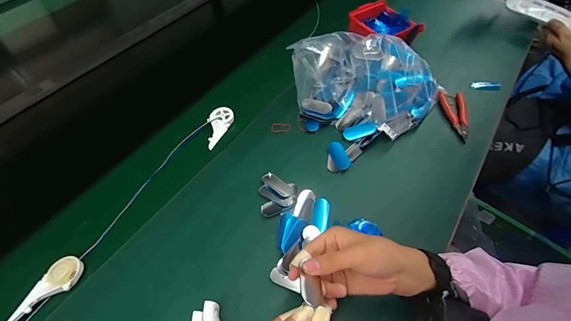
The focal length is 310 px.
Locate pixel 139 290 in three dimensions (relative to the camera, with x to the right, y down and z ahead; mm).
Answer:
(-187, 167, 392)

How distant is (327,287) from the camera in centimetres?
30.6

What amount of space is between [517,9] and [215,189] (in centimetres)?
80.7

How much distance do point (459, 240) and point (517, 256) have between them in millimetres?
111

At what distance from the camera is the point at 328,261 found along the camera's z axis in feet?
1.000

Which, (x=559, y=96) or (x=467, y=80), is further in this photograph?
(x=559, y=96)

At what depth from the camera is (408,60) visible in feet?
1.795

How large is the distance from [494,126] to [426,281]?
38.8cm

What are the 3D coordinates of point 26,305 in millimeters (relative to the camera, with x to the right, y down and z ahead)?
(-331, 185, 391)

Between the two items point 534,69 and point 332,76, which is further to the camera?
point 534,69

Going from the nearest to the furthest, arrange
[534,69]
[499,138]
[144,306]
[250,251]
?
[144,306] < [250,251] < [499,138] < [534,69]

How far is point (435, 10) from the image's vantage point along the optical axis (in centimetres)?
91.3

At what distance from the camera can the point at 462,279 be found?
0.351 meters

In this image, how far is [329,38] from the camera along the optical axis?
0.518 m

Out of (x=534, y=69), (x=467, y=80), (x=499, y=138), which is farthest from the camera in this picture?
(x=534, y=69)

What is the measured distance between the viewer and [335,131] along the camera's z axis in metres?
0.569

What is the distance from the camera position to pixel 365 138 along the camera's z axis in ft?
1.812

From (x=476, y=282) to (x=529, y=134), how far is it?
578 mm

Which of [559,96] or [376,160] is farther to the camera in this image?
[559,96]

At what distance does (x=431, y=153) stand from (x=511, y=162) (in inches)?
14.54

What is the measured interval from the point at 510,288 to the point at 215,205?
1.283 ft

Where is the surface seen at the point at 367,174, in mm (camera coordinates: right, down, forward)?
(145, 24, 541)

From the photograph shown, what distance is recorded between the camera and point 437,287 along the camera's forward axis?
318mm
